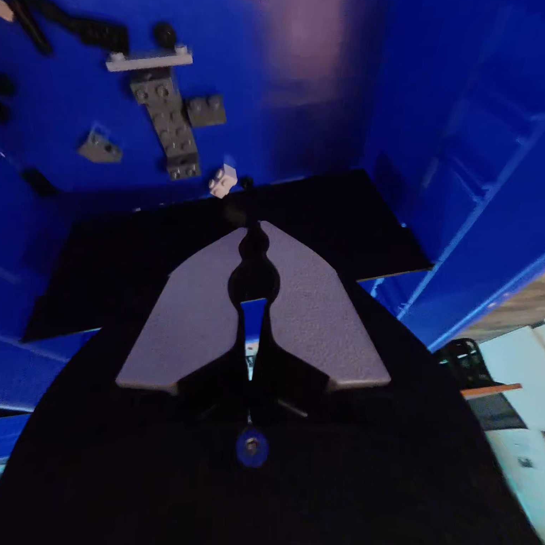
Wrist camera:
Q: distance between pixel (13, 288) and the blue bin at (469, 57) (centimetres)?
About 20.2 cm.
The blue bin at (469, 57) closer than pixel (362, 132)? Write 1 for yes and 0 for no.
1
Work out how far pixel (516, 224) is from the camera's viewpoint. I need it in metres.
Its depth is about 0.091 m.
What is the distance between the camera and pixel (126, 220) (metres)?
Looks like 0.166 m.
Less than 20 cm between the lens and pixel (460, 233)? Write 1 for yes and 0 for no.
1
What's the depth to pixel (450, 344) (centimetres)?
225.7 cm or so.
